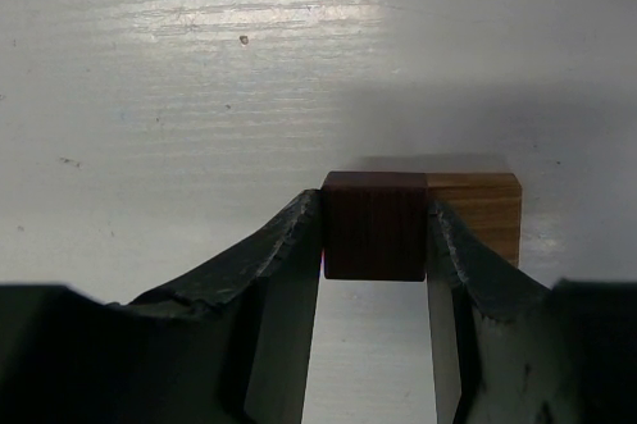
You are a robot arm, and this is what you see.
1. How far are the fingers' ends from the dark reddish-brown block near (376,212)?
~0.5 centimetres
